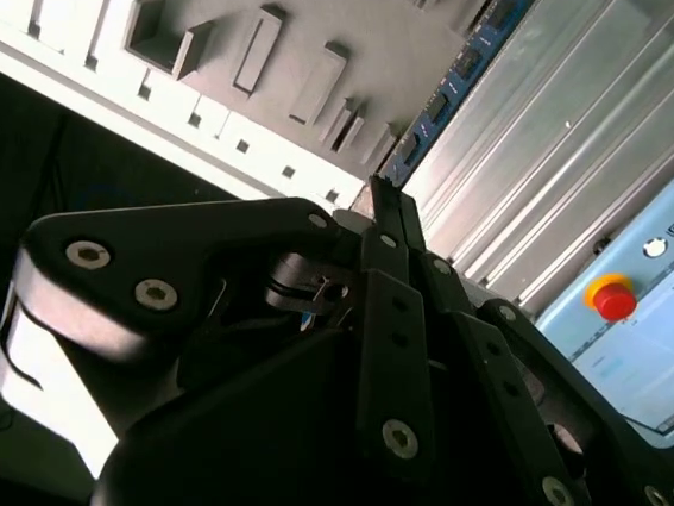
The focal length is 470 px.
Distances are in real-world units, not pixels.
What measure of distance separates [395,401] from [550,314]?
1.180 ft

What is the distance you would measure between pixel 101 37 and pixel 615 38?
1.156 ft

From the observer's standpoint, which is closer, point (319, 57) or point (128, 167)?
point (319, 57)

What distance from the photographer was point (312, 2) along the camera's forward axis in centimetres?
30.0

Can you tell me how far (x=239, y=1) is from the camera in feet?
0.99

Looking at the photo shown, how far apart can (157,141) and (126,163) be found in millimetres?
976

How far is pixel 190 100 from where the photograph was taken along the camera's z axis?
348 mm

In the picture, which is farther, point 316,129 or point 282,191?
point 282,191

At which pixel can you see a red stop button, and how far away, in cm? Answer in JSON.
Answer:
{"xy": [612, 300], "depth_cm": 35.2}

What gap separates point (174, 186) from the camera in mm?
1270

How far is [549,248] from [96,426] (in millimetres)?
393

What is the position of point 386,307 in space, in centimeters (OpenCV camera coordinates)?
(1.0, 1.1, 9.4)

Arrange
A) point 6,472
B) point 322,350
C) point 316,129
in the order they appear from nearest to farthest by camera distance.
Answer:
point 322,350 → point 316,129 → point 6,472

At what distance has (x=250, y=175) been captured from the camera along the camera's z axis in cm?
37.8

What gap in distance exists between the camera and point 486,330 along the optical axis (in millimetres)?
104

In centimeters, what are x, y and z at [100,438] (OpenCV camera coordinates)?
(-3.4, 2.7, 6.9)

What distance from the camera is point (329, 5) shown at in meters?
0.30

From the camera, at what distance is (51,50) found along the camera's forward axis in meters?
0.33
